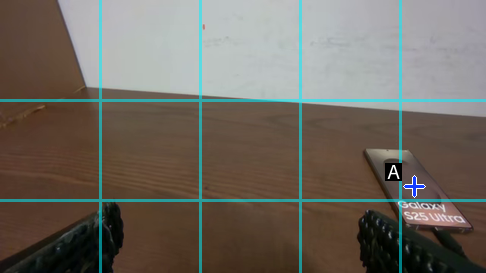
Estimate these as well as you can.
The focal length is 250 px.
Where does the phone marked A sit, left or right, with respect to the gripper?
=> right
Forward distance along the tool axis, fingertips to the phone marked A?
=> about 20.8 centimeters
